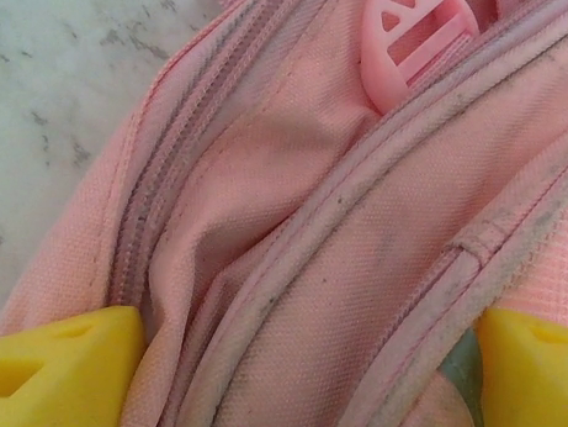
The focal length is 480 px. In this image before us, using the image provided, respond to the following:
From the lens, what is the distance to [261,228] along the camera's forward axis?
0.302 feet

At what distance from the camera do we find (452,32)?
10.3cm

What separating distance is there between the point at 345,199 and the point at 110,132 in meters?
0.056

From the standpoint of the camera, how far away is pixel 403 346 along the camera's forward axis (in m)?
0.081

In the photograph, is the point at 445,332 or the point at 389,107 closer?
the point at 445,332

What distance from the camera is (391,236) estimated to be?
89 mm

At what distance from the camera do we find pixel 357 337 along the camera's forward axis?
8.6 cm

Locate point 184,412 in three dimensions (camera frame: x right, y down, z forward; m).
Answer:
(-0.017, 0.033, 0.083)

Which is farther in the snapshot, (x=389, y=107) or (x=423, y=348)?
(x=389, y=107)

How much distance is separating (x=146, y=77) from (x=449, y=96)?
0.219 ft

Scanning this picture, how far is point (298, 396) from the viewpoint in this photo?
0.083m

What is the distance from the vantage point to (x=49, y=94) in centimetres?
10.0

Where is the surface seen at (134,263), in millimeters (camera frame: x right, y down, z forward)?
(-27, 9, 89)

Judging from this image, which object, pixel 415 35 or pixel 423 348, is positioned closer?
pixel 423 348

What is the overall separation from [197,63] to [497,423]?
0.086 meters

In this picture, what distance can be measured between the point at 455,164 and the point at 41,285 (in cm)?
7.8

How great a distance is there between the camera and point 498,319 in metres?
0.086
